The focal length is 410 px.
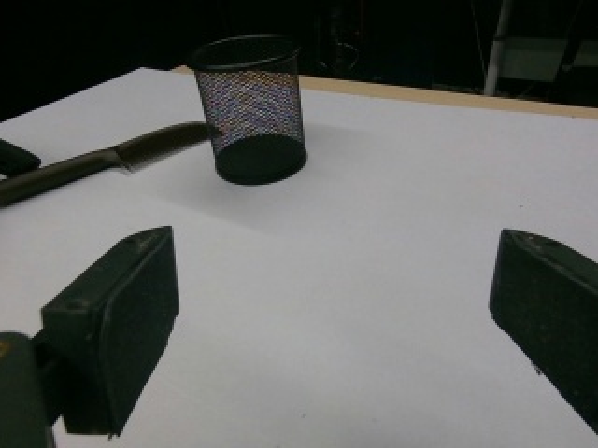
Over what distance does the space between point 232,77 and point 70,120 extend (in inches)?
12.36

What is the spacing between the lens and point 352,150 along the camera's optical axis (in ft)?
1.22

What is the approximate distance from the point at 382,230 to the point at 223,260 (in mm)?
108

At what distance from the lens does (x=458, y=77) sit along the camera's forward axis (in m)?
1.89

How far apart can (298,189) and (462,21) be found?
176.4 centimetres

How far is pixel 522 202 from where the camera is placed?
0.942 feet

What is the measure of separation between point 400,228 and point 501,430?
0.451 ft

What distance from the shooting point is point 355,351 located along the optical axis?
0.20 metres

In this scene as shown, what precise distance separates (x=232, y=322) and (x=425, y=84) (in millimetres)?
1780

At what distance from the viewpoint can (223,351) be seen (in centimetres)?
21.2

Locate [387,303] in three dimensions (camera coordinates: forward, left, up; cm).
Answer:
(22.7, -5.0, -4.4)

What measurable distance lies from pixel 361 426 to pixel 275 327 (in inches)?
2.69

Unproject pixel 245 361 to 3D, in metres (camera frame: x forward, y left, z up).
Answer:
(0.206, 0.027, -0.070)

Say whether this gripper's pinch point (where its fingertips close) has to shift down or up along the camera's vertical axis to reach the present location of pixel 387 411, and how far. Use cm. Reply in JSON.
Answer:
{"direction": "down", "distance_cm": 7.7}

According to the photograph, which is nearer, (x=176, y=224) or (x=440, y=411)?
(x=440, y=411)

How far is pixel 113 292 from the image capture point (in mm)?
68

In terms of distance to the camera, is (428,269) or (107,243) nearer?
(428,269)

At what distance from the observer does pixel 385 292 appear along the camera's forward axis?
234 mm

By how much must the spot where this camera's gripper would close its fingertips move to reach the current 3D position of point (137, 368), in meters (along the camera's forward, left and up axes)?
(-0.036, 0.039, -0.021)

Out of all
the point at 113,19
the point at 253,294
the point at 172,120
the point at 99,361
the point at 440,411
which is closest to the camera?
the point at 99,361

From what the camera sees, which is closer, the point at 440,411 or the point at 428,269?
the point at 440,411

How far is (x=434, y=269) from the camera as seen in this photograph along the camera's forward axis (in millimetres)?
244

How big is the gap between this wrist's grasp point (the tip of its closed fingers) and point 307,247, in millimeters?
159

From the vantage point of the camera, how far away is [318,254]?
264 mm

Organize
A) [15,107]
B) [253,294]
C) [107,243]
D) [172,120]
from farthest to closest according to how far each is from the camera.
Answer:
[15,107] > [172,120] > [107,243] > [253,294]

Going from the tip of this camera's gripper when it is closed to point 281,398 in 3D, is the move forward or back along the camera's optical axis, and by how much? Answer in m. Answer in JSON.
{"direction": "forward", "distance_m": 0.076}

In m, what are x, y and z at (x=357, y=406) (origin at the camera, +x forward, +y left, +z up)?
(0.182, -0.026, -0.082)
